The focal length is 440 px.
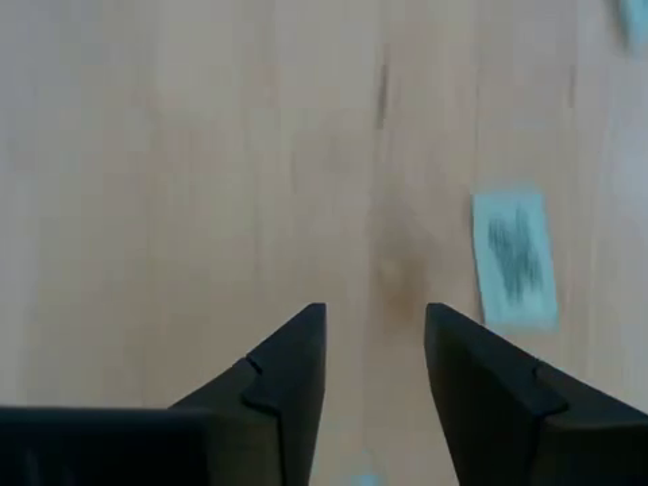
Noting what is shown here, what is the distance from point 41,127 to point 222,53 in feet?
0.27

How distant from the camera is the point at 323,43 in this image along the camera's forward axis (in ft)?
0.64

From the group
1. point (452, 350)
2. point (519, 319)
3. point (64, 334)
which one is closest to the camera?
point (452, 350)

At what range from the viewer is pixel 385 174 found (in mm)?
197

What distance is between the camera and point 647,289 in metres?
0.21

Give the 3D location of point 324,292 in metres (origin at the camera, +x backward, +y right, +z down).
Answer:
(-0.191, 0.000, 0.022)

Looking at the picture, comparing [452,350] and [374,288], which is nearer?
[452,350]

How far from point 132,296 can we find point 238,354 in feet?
0.17

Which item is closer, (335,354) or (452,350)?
(452,350)

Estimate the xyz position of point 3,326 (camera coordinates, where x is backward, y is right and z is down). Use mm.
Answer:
(-177, -132, 34)

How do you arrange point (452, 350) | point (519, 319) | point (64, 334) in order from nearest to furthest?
point (452, 350) → point (64, 334) → point (519, 319)

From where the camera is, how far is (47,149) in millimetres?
182

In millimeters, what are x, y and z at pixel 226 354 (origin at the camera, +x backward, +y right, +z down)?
(-186, -42, 48)

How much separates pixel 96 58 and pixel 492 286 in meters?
0.20

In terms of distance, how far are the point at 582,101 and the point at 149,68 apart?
20.1 cm

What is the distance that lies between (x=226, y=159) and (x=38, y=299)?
9.7 centimetres

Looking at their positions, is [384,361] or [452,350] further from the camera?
[384,361]

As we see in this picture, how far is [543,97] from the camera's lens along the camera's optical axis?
20.7 centimetres

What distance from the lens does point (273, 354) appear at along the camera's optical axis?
75 mm

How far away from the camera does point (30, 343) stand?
0.18 metres

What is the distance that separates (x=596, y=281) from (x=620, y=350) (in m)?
0.04

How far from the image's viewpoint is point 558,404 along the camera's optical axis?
0.193ft

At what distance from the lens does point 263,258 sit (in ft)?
0.62
